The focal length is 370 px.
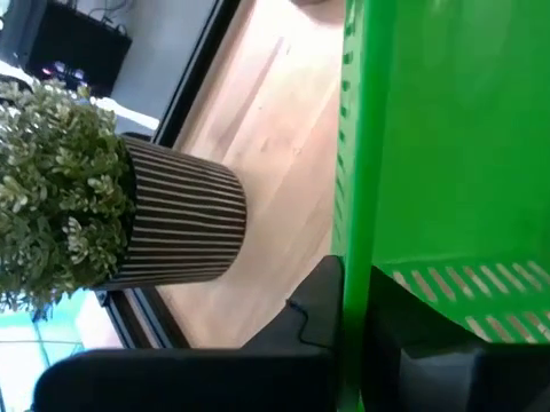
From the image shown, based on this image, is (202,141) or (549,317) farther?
(202,141)

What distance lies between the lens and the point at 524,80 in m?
0.162

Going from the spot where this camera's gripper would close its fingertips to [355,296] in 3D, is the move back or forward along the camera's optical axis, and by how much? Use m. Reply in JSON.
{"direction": "back", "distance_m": 0.033}

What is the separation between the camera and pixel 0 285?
24.7cm

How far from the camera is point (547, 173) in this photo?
6.96 inches

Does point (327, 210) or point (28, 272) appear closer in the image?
point (28, 272)

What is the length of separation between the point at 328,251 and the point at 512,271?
0.486 ft

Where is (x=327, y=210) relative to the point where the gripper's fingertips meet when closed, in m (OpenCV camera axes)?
(0.023, -0.017, 0.203)

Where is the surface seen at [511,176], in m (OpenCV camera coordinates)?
(0.120, -0.015, 0.176)

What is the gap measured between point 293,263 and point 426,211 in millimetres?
167

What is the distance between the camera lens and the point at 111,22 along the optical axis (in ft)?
9.014

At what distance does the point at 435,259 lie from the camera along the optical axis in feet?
0.615

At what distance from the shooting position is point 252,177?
378 mm

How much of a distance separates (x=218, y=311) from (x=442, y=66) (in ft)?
1.041

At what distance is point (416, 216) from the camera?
0.180 metres

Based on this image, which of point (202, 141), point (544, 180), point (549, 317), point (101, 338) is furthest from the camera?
point (101, 338)

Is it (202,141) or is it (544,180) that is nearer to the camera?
(544,180)

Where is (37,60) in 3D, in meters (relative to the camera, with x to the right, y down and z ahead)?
(-1.354, -0.838, 2.260)

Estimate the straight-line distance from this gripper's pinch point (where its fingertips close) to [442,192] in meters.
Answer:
0.097

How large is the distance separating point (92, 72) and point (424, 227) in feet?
9.000

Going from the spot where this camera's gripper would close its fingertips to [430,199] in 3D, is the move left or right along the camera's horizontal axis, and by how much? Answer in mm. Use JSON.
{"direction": "right", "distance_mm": 56}

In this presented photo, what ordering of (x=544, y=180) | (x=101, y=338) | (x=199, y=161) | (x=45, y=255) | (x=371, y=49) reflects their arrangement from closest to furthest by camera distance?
(x=371, y=49) < (x=544, y=180) < (x=45, y=255) < (x=199, y=161) < (x=101, y=338)

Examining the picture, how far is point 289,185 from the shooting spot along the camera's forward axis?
1.128ft

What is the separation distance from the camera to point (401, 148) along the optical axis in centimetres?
16.9

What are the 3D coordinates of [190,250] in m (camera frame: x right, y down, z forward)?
(-0.072, 0.039, 0.333)

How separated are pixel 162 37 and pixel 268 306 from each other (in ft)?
7.966

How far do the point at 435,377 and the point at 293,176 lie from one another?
0.300m
